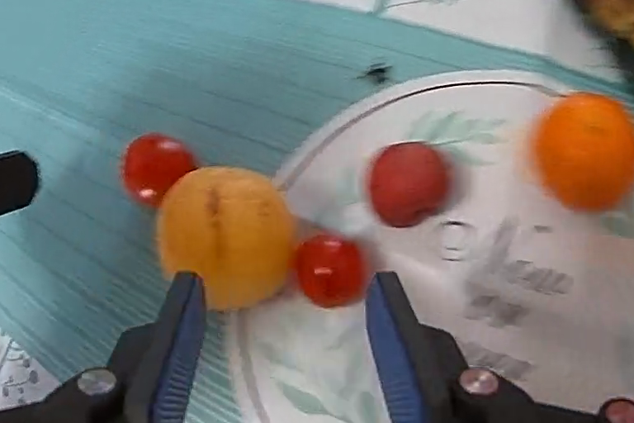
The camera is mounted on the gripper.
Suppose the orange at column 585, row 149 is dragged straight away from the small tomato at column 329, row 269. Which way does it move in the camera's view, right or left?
right
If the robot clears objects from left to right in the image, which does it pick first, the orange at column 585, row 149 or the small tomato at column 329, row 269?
the small tomato
